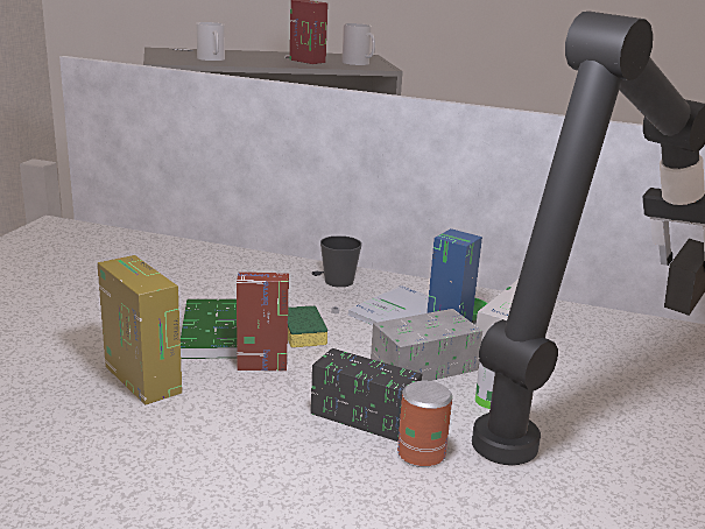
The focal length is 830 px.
[INFO] depth of the box at 140,328 (centimetres): 129
[INFO] the sponge at 305,326 distance to camera (centimetres): 156
[INFO] point-to-point distance the sponge at 305,326–point 226,277 (centimetres): 35
[INFO] point 587,104 depth value (centimetres): 111
[INFO] point 402,414 vs the cup at 340,260 nearer: point 402,414
[INFO] nearest pick (point 226,277, point 365,381): point 365,381
[INFO] distance from the cup at 340,260 to the box at 140,328 (centimetres): 59
[INFO] depth of point 466,322 (centimetres): 150
